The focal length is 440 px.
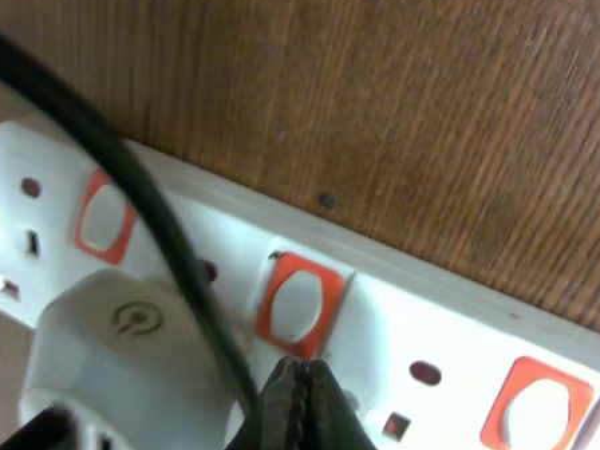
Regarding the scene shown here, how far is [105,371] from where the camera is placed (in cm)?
7.9

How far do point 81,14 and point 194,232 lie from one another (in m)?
0.073

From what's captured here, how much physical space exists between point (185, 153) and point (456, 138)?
2.90 inches

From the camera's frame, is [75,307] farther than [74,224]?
No

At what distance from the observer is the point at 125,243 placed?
110 mm

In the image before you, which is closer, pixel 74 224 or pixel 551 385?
pixel 551 385

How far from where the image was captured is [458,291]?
98 millimetres

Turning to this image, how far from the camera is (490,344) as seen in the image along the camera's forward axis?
0.289ft

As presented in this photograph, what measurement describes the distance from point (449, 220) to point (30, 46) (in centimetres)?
13.3

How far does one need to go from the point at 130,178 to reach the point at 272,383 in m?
0.059

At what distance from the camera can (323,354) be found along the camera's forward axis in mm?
99

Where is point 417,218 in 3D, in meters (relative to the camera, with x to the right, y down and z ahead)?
(0.029, -0.001, 0.106)

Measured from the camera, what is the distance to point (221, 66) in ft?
0.365

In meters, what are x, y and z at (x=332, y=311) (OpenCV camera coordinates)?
(0.007, 0.019, 0.097)

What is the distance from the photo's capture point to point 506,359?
8.8cm

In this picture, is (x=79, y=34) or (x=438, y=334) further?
(x=79, y=34)

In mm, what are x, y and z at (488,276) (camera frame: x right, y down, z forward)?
(46, 13, 105)

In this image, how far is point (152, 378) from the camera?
0.262ft

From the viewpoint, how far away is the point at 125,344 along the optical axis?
0.081 meters

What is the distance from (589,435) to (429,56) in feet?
0.275

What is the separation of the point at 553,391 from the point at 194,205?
0.086 metres
